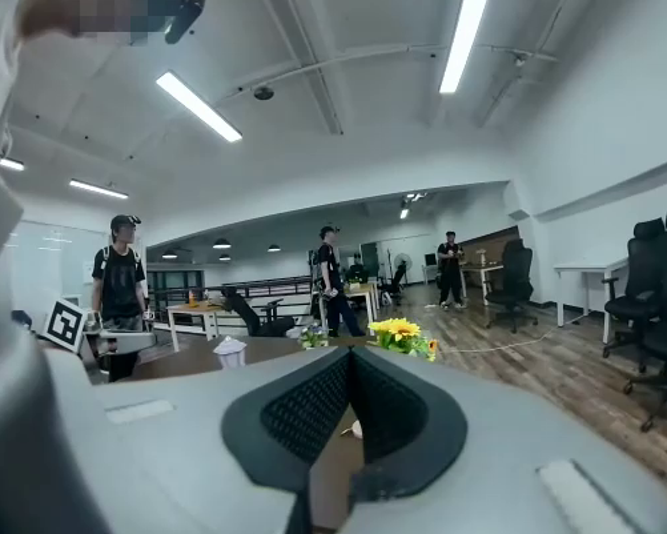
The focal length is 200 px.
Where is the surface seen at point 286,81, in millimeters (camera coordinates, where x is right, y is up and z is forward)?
(-657, 2336, 1927)

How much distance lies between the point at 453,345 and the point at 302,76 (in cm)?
372.8

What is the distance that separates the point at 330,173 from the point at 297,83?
4.659ft

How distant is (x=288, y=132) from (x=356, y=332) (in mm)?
3381

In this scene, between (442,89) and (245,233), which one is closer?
(442,89)

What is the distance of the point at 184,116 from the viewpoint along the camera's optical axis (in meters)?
2.21

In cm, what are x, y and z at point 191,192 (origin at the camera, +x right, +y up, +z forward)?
(-307.8, 151.0, 365.3)

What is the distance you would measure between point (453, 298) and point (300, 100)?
477.8 cm

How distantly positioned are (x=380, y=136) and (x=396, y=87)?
853 millimetres

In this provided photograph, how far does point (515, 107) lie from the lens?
162.6 centimetres

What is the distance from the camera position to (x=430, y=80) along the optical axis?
5.871 feet

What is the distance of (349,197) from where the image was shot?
9.653 ft

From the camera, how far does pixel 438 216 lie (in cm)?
491.1

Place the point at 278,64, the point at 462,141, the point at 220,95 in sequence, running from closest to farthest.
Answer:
1. the point at 278,64
2. the point at 220,95
3. the point at 462,141

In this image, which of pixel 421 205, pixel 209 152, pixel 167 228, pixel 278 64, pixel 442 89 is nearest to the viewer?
pixel 442 89

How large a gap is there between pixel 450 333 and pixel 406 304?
2246 mm

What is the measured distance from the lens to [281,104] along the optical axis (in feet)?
7.70

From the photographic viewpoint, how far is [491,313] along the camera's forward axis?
2678 millimetres

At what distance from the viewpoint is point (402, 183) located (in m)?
2.72

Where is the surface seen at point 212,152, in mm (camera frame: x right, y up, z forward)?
(-2505, 2239, 3366)

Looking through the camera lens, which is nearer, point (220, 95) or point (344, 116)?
point (220, 95)

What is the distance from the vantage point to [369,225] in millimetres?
5435

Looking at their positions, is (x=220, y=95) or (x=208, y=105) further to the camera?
(x=220, y=95)
